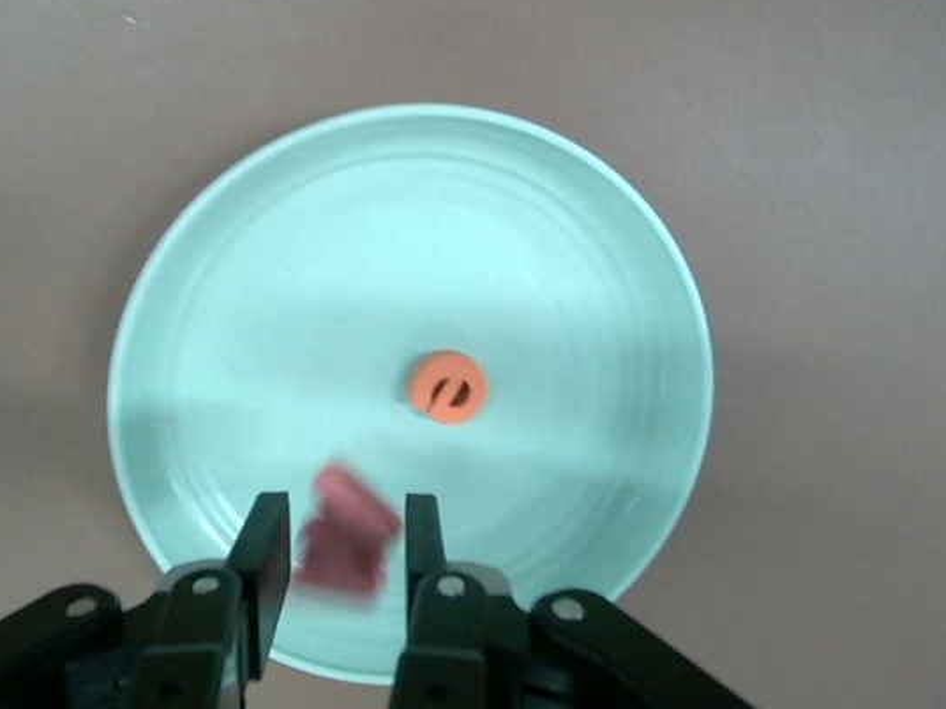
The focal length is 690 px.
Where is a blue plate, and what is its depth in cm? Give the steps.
Position in the image: (387, 237)
Edges: (125, 316), (712, 380)
Span in pixels = sqrt((712 - 125)**2 + (380 - 316)**2) = 590 px
Physical span ~ 19.4 cm
Distance = focal length * physical span / span in pixels = 690 * 19.4 / 590 = 22.7 cm
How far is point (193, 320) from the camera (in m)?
0.224
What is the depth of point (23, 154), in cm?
22.1
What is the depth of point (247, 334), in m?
0.231
